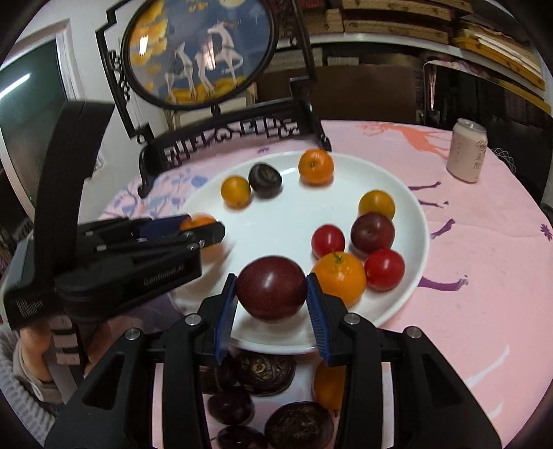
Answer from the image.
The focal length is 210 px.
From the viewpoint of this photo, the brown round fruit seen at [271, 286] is 4.1 in away.
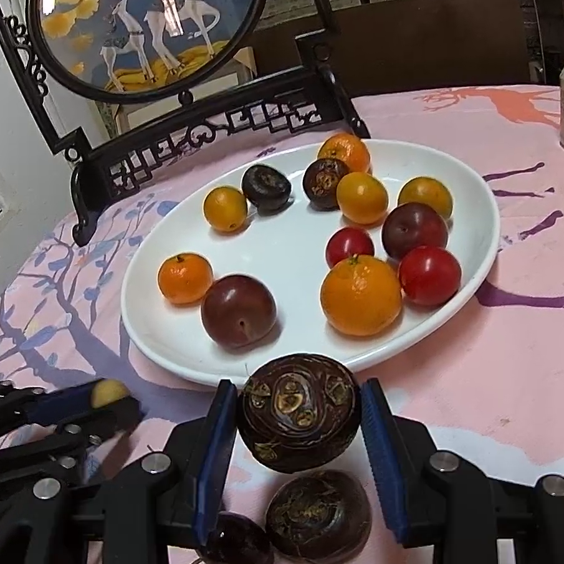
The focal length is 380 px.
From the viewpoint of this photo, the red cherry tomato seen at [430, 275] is 7.0 in away.
